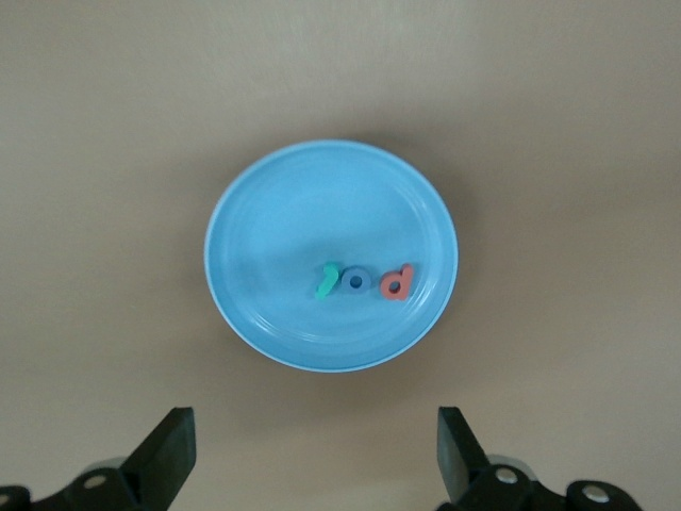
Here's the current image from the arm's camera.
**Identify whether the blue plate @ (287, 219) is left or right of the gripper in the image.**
Horizontally, the blue plate @ (287, 219) is offset from the gripper to the left.

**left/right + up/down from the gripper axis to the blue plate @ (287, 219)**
The sideways and vertical offset from the gripper's axis to the blue plate @ (287, 219) is 0.035 m left and 0.080 m up.

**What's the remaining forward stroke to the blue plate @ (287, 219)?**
The approach depth from the fingertips to the blue plate @ (287, 219) is about 0.174 m.

